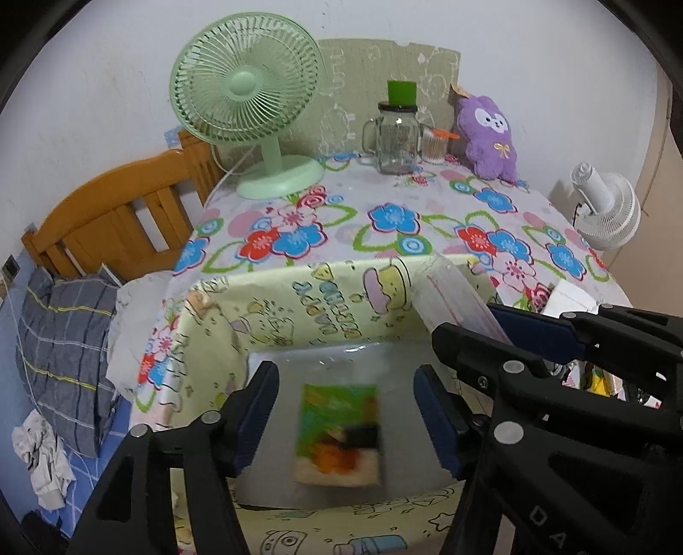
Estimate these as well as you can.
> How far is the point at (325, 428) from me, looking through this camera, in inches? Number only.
6.1
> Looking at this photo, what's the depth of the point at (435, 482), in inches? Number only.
5.5
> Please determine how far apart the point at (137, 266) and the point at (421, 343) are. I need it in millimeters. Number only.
843
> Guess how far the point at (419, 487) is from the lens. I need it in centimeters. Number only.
13.9
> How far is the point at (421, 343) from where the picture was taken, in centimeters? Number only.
21.3
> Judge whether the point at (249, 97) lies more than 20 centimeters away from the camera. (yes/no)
Yes.
